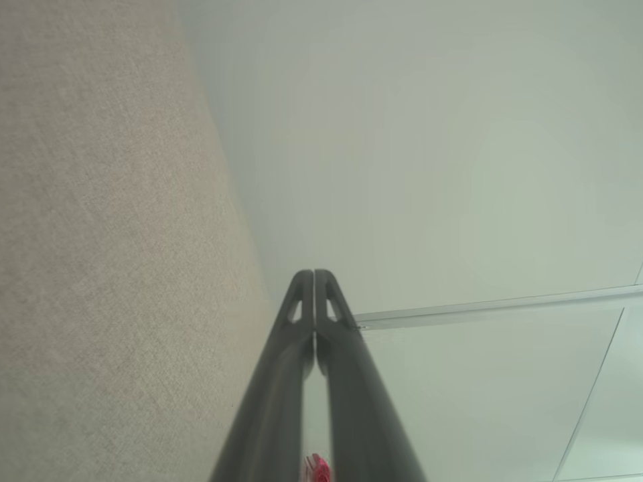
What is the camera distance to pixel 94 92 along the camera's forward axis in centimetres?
19.0

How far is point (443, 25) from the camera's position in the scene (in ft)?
1.91

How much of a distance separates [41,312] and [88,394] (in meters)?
0.05

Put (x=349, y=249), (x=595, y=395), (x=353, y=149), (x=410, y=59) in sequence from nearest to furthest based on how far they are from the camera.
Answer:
1. (x=410, y=59)
2. (x=353, y=149)
3. (x=349, y=249)
4. (x=595, y=395)

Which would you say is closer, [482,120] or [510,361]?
[482,120]

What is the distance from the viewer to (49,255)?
14.7 centimetres

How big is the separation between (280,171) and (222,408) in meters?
0.52

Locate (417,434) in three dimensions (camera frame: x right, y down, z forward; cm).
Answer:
(35.0, 70.4, 115.0)

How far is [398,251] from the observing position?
2.672ft

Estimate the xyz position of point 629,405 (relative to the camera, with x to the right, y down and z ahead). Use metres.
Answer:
(0.995, 0.531, 0.995)

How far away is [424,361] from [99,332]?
1000mm

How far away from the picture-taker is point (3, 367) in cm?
12.1

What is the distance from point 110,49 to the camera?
212mm

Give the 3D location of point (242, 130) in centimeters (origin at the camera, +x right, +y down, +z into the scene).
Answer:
(-15.8, -22.4, 66.9)

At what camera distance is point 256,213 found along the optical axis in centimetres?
76.0

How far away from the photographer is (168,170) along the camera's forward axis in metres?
0.26

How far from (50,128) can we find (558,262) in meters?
0.98

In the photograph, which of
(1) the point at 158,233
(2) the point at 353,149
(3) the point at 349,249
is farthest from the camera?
(3) the point at 349,249

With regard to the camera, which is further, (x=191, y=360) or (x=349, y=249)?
(x=349, y=249)

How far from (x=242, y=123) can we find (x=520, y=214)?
25.44 inches

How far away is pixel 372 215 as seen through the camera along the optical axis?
76.6cm

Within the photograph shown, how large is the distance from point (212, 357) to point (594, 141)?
813 millimetres

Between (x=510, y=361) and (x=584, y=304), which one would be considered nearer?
(x=584, y=304)
